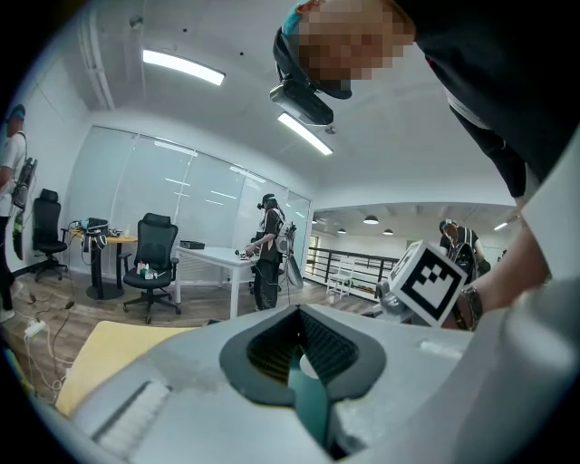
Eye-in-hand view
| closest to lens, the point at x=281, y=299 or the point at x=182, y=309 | point at x=182, y=309 |
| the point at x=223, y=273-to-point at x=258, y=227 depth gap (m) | 0.51 |
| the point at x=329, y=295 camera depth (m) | 2.63 |
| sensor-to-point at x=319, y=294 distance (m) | 2.66 |
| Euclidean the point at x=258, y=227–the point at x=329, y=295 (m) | 2.06 |
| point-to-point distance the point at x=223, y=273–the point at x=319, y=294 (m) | 1.94 |
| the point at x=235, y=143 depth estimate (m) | 2.33 |
